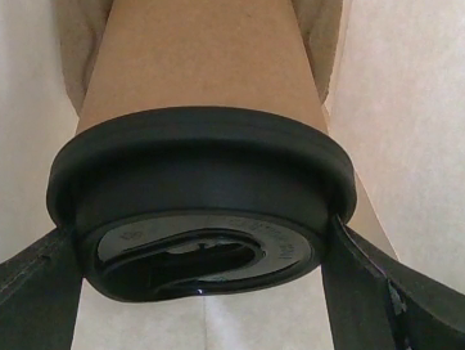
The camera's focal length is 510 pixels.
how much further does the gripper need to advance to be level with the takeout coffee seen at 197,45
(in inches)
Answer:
About 1.6 in
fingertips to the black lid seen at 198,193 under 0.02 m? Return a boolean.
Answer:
False
